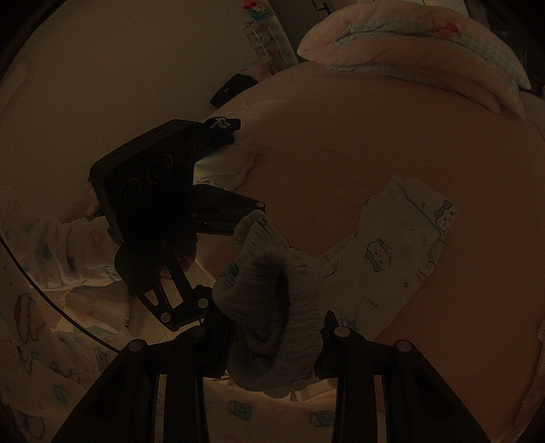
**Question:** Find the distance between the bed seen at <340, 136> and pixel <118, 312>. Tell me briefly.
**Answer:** About 224.6 centimetres.

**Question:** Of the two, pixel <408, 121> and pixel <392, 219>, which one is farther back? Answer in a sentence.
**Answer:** I think pixel <408, 121>.

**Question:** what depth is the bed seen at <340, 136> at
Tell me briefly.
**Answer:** Looks like 41.0 centimetres.

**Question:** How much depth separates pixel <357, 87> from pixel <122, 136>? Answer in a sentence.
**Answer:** The gap is 91.7 centimetres.

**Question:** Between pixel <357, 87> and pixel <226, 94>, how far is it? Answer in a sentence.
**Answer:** The distance is about 174.3 centimetres.

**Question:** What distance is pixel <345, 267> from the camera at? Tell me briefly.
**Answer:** Maybe 23.9 centimetres.

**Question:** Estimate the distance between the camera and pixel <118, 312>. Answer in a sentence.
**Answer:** It's about 155.8 centimetres away.

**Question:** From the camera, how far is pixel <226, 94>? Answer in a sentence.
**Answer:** That's 179.0 centimetres.

